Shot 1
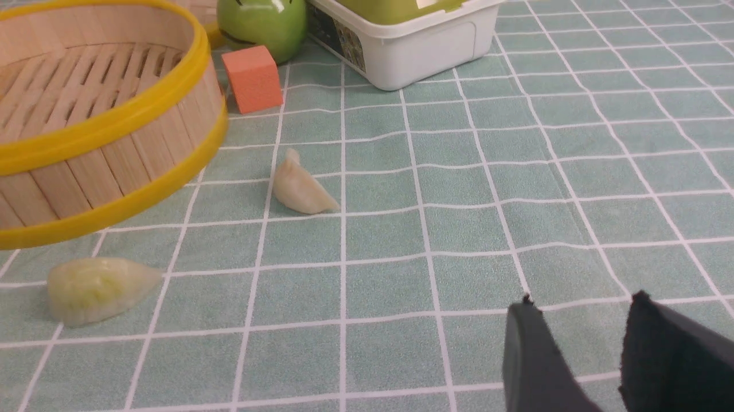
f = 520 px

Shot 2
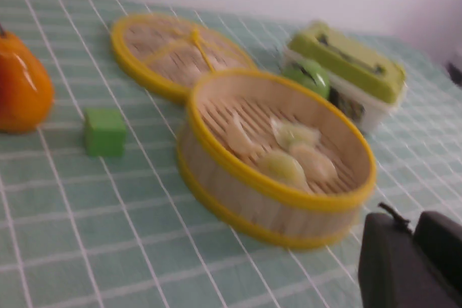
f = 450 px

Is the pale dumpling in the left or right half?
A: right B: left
A
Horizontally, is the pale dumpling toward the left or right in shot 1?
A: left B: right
A
